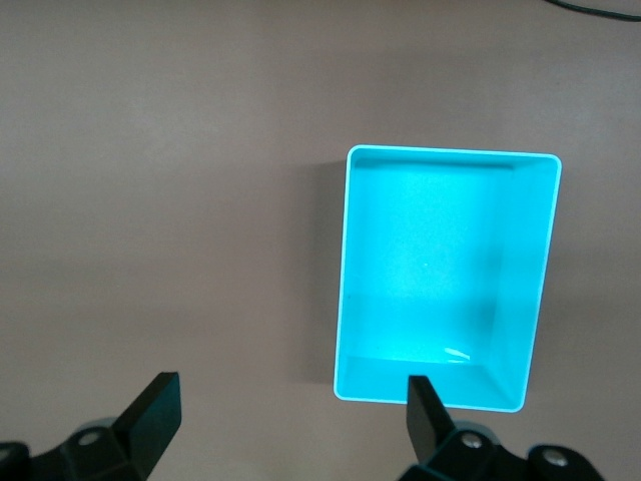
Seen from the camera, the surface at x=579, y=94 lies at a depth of 505 mm.
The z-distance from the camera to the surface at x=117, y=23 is 525 mm.
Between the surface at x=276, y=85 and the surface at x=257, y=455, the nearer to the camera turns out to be the surface at x=276, y=85.
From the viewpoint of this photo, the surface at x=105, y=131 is 552 mm away.
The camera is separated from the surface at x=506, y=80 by 508 mm.
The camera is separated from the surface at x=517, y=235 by 519 mm.
